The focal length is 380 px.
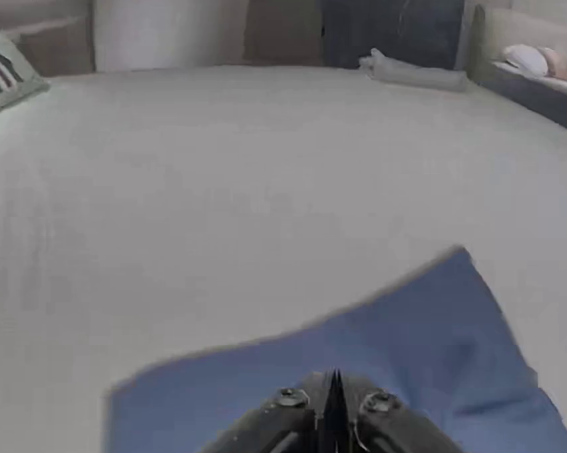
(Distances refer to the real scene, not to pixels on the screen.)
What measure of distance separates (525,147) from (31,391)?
75.6cm

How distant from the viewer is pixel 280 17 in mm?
1706

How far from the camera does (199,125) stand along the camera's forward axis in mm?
602

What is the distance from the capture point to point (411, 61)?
2687 mm

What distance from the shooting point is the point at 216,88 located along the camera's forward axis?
2.850 feet

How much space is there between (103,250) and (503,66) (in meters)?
2.892

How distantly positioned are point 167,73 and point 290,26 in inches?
36.37

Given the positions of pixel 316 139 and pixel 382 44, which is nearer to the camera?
pixel 316 139

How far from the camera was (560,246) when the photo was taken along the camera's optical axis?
313 mm

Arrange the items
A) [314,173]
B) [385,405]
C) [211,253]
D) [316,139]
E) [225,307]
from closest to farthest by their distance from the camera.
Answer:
[385,405], [225,307], [211,253], [314,173], [316,139]

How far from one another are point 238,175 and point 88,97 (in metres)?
0.633

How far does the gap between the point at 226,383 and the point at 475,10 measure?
10.576ft

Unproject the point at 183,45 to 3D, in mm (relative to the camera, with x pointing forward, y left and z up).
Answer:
(2449, 742, 1256)

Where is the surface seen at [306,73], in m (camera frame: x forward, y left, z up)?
(1.092, -0.061, 0.466)

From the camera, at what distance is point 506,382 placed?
7.35 inches

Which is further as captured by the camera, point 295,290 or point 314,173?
point 314,173

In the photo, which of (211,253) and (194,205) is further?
(194,205)

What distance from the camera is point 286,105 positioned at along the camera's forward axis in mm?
721

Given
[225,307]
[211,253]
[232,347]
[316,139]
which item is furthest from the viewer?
[316,139]

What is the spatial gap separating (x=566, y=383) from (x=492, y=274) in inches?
4.58

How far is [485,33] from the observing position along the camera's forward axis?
2344 millimetres

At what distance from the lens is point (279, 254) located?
1.004 ft

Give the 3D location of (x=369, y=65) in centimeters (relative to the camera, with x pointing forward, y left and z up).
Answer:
(113.3, -26.6, 52.2)
